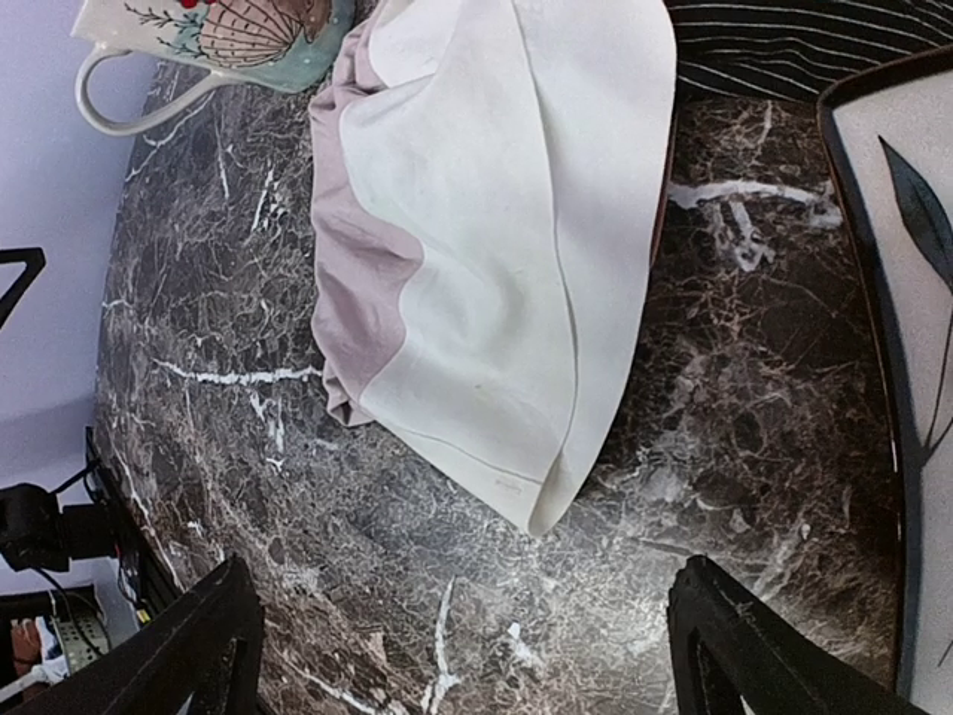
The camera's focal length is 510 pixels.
**After spinning the image half a turn, is the mug on the right-hand side?**
Yes

**Which side of centre would the mug appear on in a copy of this photo wrongly mirrored left-to-right once, left or right?**
Right

